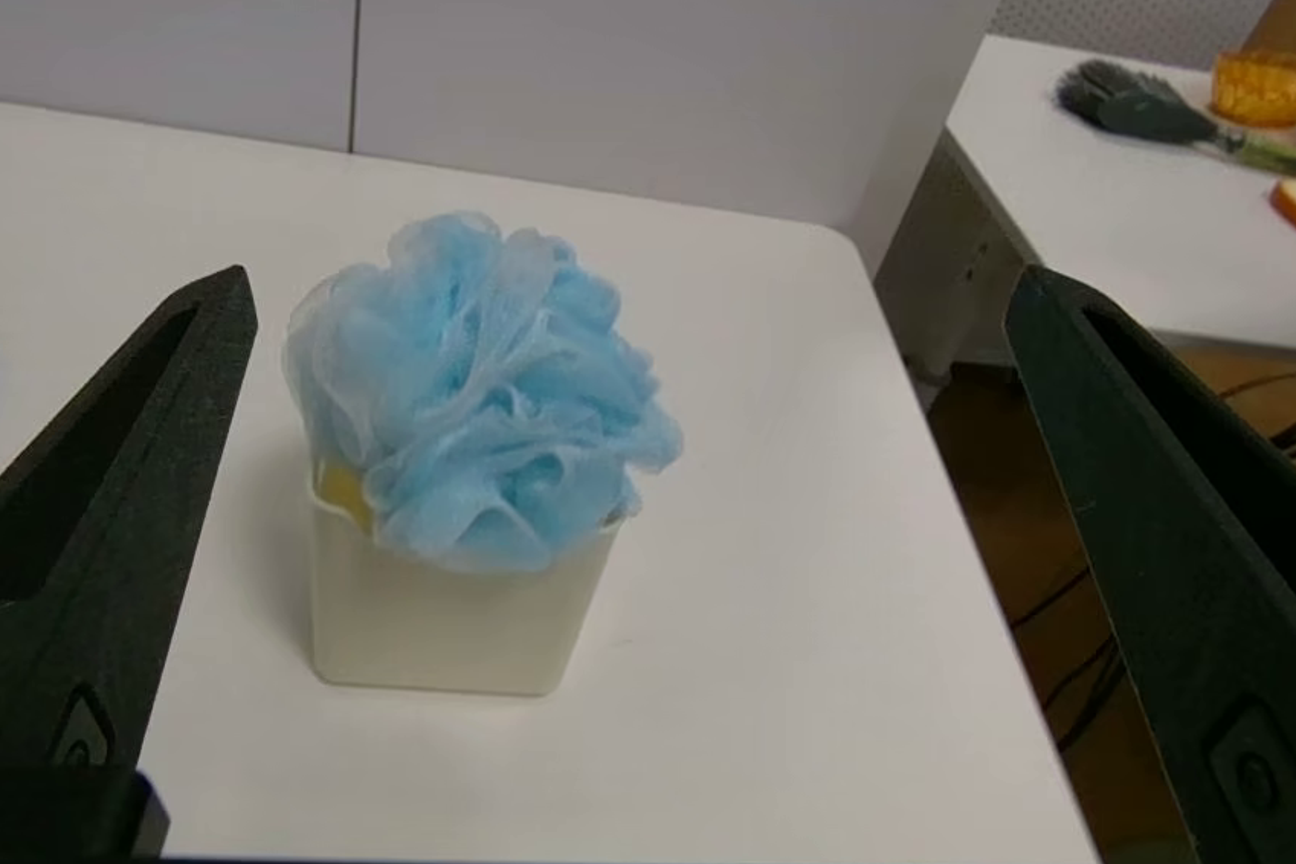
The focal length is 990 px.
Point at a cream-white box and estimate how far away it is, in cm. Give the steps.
Location: (452, 615)
Edge pixels: (311, 593), (585, 614)
Apparent size = √((585 - 311)² + (614 - 593)²) = 275 px
Real size ≈ 10.8 cm
Depth = focal length · real size / apparent size = 990 · 10.8 / 275 = 38.9 cm
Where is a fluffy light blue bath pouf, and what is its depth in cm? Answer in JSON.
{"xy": [473, 388], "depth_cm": 31.8}
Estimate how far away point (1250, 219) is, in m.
0.956
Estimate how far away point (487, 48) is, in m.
0.715
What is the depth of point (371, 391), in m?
0.315
